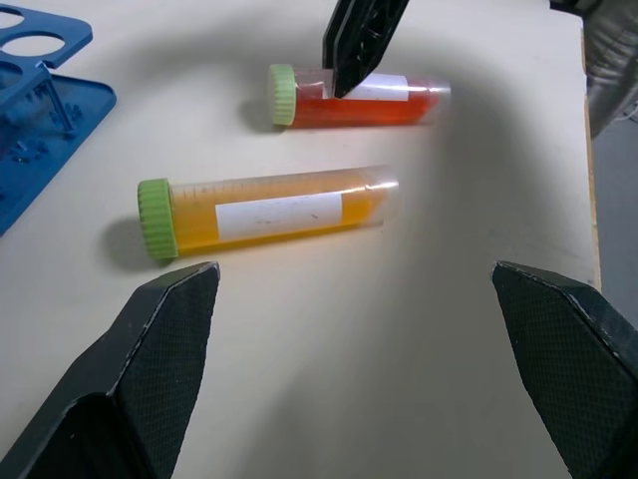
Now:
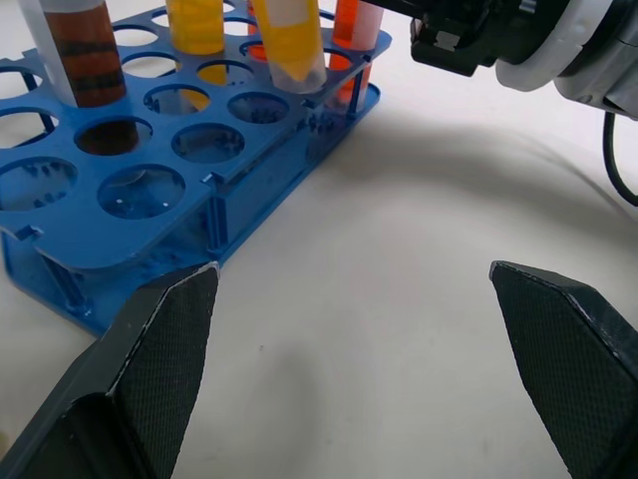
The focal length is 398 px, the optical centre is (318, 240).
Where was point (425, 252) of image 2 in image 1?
hidden
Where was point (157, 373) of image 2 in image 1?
on the gripper
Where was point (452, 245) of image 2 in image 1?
hidden
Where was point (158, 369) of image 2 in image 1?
on the gripper
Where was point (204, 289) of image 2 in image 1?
on the gripper
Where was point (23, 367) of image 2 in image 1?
out of view
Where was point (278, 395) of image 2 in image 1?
out of view
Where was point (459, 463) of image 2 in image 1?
out of view
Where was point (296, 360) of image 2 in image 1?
out of view
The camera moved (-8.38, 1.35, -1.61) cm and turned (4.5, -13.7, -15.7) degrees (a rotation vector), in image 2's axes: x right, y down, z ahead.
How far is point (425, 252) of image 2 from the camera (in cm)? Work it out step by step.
Match in image 1: hidden, so can't triangulate
Depth by eye ≈ 18.8 cm
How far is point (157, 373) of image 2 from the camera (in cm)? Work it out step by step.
Match in image 1: it moves with the camera, so can't triangulate
Depth by eye ≈ 6.8 cm
